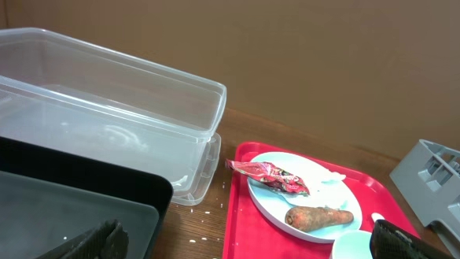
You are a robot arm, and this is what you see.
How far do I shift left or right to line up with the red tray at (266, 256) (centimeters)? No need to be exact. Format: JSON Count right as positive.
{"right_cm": 2}
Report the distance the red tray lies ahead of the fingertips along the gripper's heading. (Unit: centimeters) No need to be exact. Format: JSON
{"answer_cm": 13}
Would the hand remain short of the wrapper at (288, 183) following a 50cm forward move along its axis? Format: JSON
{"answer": false}
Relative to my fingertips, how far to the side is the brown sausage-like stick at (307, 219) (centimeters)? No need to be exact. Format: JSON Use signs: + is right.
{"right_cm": 7}
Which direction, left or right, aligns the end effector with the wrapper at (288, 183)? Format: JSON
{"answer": "right"}
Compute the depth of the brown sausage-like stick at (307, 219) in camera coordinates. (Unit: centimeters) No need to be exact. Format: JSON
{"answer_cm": 31}
